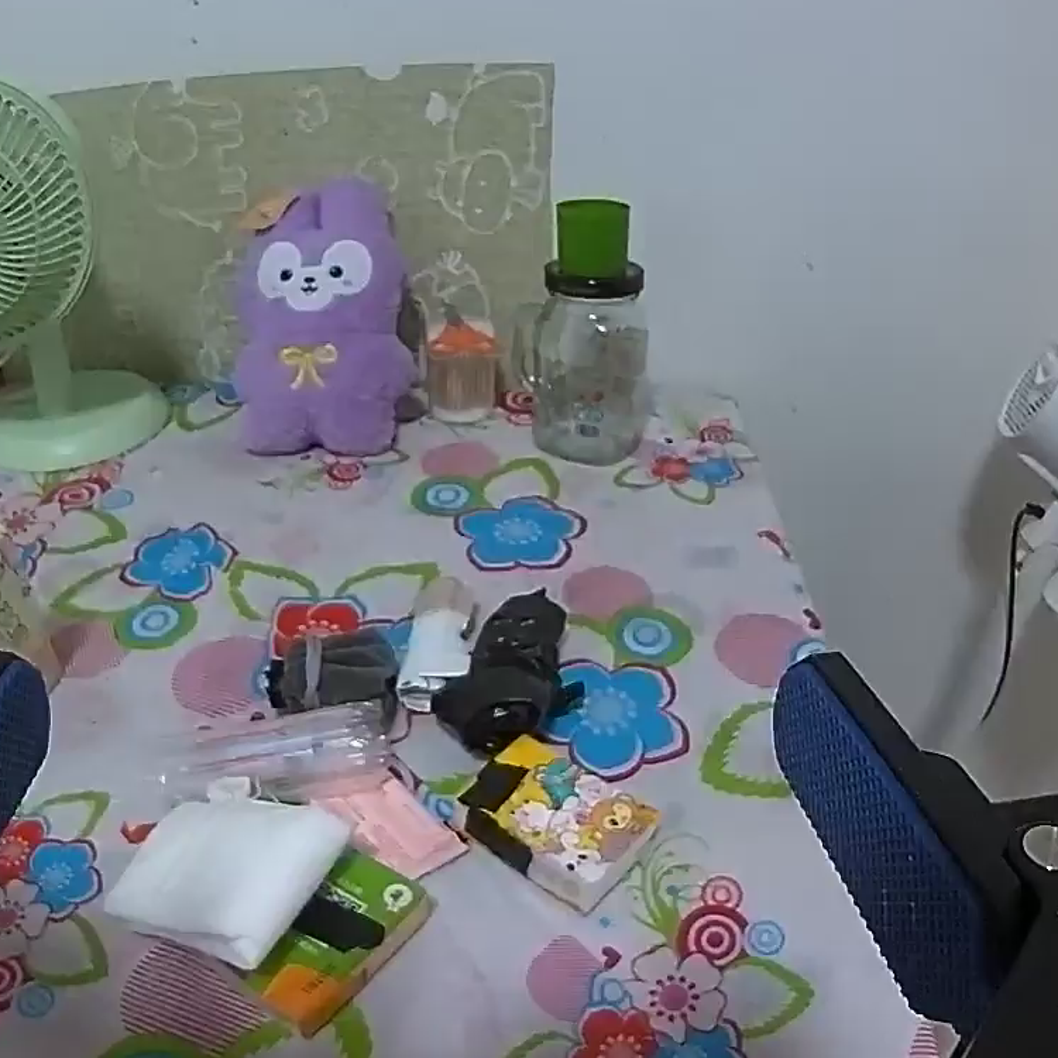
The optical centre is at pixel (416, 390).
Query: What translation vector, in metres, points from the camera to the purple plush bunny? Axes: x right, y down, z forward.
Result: (-0.068, -0.030, 0.641)
